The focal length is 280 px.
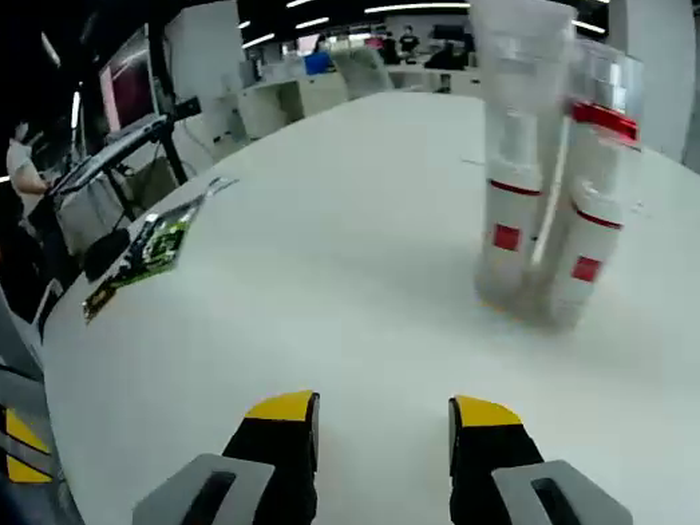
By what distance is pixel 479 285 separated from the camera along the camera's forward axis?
0.585 feet

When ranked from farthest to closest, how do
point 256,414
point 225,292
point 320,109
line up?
1. point 320,109
2. point 225,292
3. point 256,414

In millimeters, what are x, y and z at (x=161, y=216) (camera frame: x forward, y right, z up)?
(354, -286, 69)

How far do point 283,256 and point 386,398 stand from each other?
0.148 meters

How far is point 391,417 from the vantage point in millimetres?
128

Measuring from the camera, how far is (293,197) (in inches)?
12.52

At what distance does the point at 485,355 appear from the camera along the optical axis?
0.469 ft

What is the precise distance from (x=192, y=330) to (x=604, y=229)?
0.882ft

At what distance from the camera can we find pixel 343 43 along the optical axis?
412.4 centimetres

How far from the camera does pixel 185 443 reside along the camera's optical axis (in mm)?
123

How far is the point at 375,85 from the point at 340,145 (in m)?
1.447

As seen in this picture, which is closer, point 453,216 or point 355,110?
point 453,216

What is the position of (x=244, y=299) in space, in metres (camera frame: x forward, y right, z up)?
(0.207, -0.082, -0.028)

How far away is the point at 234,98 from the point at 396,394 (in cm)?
426.3

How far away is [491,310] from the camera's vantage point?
0.541 ft

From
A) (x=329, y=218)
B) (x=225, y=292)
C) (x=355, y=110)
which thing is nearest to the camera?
(x=225, y=292)

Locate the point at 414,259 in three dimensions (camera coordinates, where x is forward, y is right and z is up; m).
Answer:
(0.212, 0.049, 0.003)

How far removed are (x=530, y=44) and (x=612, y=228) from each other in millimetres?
102

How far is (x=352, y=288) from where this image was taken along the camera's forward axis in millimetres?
199

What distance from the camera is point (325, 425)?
0.129 meters

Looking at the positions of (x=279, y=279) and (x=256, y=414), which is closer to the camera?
(x=256, y=414)

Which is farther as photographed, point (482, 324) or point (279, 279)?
point (279, 279)

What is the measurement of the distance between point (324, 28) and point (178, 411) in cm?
588.6
